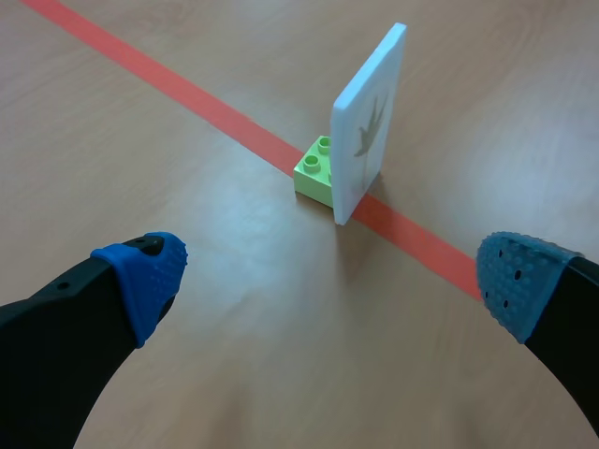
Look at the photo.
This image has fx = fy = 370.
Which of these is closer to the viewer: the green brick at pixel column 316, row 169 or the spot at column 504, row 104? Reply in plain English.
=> Depth-wise, of the green brick at pixel column 316, row 169 and the spot at column 504, row 104, the nearer is the green brick at pixel column 316, row 169.
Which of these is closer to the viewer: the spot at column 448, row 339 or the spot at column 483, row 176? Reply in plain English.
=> Depth-wise, of the spot at column 448, row 339 and the spot at column 483, row 176, the nearer is the spot at column 448, row 339.
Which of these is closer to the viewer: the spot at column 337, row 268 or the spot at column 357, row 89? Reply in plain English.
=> Depth-wise, of the spot at column 337, row 268 and the spot at column 357, row 89, the nearer is the spot at column 357, row 89.
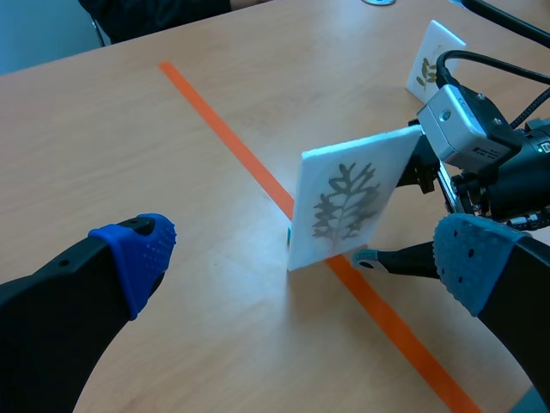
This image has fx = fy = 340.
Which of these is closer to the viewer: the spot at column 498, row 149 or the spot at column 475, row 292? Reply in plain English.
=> Depth-wise, of the spot at column 498, row 149 and the spot at column 475, row 292, the nearer is the spot at column 475, row 292.
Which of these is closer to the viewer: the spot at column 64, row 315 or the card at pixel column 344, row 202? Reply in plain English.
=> Depth-wise, of the spot at column 64, row 315 and the card at pixel column 344, row 202, the nearer is the spot at column 64, row 315.
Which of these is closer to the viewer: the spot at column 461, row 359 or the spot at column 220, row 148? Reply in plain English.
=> Depth-wise, of the spot at column 461, row 359 and the spot at column 220, row 148, the nearer is the spot at column 461, row 359.
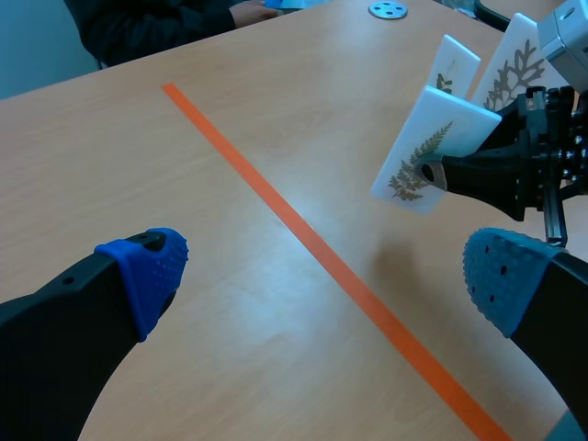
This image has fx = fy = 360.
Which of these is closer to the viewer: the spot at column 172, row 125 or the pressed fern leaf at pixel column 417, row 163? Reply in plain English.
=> Depth-wise, of the spot at column 172, row 125 and the pressed fern leaf at pixel column 417, row 163, the nearer is the pressed fern leaf at pixel column 417, row 163.
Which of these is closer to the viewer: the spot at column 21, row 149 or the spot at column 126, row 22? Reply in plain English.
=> Depth-wise, of the spot at column 21, row 149 and the spot at column 126, row 22, the nearer is the spot at column 21, row 149.
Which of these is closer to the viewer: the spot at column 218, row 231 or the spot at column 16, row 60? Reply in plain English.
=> Depth-wise, of the spot at column 218, row 231 and the spot at column 16, row 60, the nearer is the spot at column 218, row 231.
